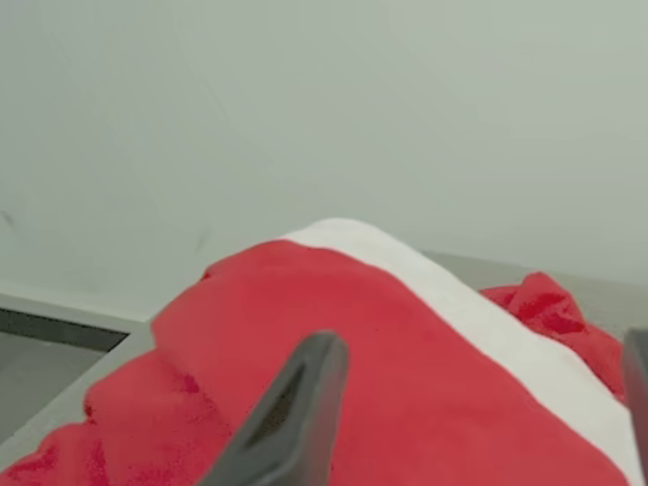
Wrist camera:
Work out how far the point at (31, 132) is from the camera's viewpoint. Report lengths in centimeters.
Looks like 86.2 cm.
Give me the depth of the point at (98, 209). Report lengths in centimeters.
I'd estimate 87.9 cm.
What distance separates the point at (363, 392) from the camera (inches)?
The camera is 7.2 in from the point at (363, 392).
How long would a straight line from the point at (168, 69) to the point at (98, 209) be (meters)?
Roughly 0.208 m in a straight line.
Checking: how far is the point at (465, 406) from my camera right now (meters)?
Close to 0.177 m.
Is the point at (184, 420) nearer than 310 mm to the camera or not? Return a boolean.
True
